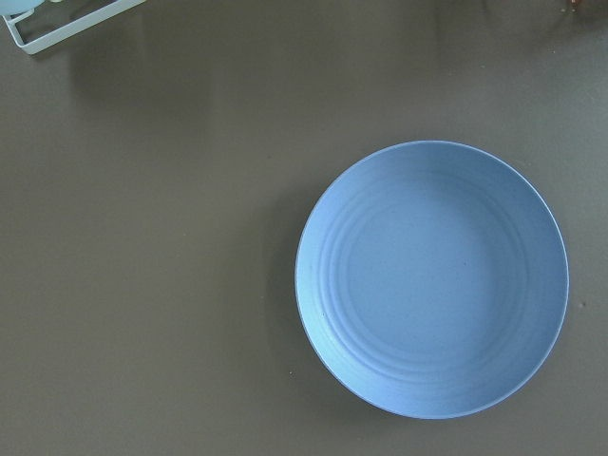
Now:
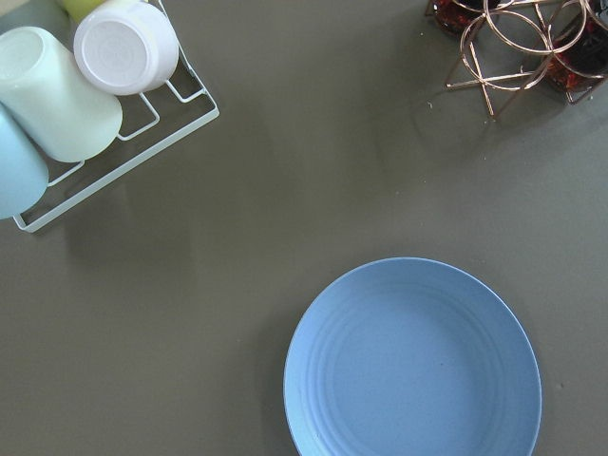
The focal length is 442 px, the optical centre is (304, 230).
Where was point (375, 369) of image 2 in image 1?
[394, 258]
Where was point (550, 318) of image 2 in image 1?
[587, 234]
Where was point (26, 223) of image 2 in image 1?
[23, 41]
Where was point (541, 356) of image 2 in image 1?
[569, 272]
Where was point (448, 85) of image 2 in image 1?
out of view
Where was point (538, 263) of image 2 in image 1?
[587, 175]
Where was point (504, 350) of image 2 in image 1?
[535, 258]
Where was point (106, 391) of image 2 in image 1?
[103, 240]
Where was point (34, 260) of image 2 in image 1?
[32, 87]
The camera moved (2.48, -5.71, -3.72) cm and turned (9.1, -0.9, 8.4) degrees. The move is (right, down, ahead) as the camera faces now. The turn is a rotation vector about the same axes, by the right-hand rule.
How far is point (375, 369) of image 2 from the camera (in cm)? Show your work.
Same point in image 1: (394, 258)
Lens distortion: small
Without the rotation = (394, 258) rotated by (-9.1, 0.9, -8.4) degrees = (412, 315)
Shift in y = 315 − 369 = -54 px
Pixels from centre = 315 − 230 = 85 px
Depth = (focal length × move down − pixels from centre × move ahead) ÷ shift = (442 × (-5.71) − 85 × (-3.72)) ÷ (-54) = (-2523.82 − (-316.2)) ÷ (-54) = -2207.62 ÷ (-54) = 40.9 cm
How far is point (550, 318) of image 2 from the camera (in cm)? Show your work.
Same point in image 1: (587, 234)
Lens distortion: small
Without the rotation = (587, 234) rotated by (-9.1, 0.9, -8.4) degrees = (601, 262)
Shift in y = 262 − 318 = -56 px
Pixels from centre = 262 − 230 = 32 px
Depth = (focal length × move down − pixels from centre × move ahead) ÷ shift = (442 × (-5.71) − 32 × (-3.72)) ÷ (-56) = (-2523.82 − (-119.04)) ÷ (-56) = -2404.78 ÷ (-56) = 42.9 cm
